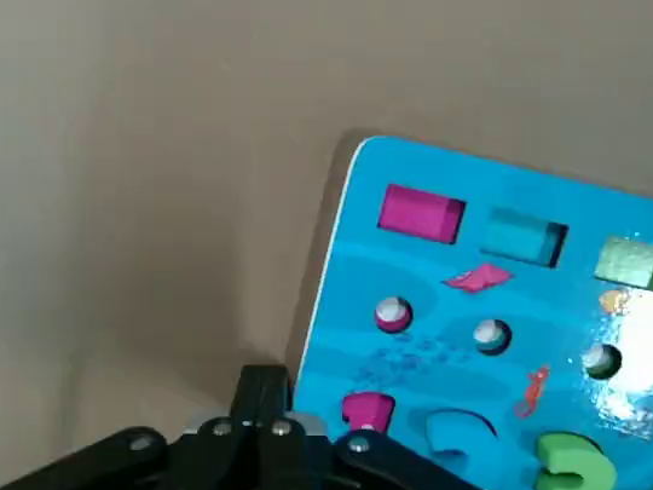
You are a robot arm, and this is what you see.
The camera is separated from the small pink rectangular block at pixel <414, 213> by 14 centimetres.
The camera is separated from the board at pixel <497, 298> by 14 centimetres.
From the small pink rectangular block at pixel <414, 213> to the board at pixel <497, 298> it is 4 centimetres.
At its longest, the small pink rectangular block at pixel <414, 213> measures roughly 2 centimetres.
